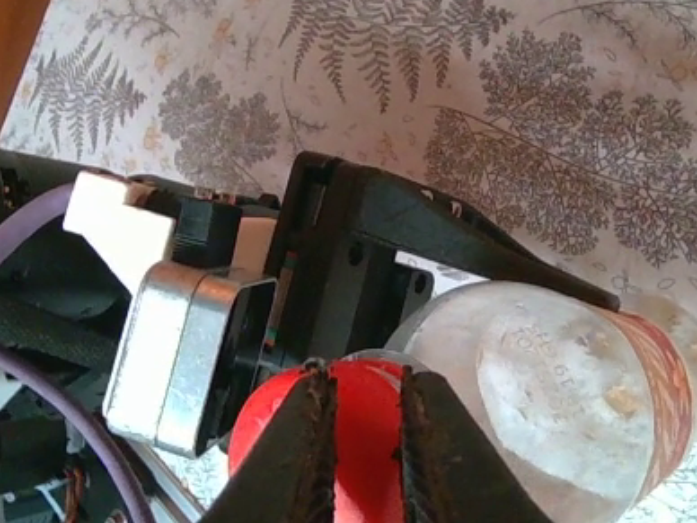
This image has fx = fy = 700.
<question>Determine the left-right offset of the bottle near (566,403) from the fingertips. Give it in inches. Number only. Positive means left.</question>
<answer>-1.7</answer>
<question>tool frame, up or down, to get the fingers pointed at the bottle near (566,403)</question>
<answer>down</answer>
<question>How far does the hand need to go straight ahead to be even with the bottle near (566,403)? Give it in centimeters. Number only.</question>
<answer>4.3</answer>
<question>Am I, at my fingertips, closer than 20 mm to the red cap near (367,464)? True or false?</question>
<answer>true</answer>
